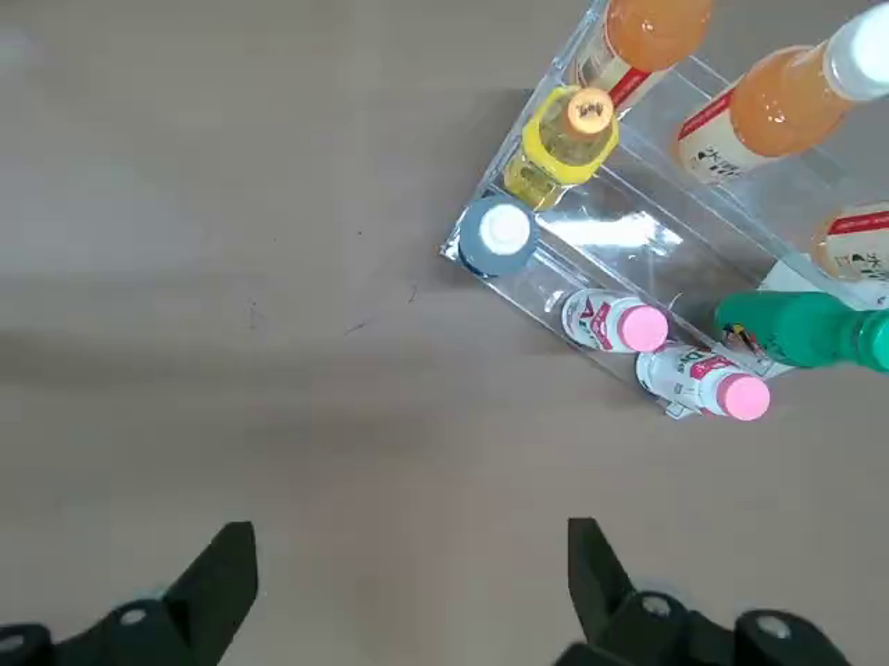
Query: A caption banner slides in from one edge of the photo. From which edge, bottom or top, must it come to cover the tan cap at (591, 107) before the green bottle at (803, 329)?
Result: top
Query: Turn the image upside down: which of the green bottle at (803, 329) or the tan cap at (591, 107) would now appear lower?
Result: the tan cap
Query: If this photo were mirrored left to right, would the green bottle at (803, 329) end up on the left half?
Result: yes
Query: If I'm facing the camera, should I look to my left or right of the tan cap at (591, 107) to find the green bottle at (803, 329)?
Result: left
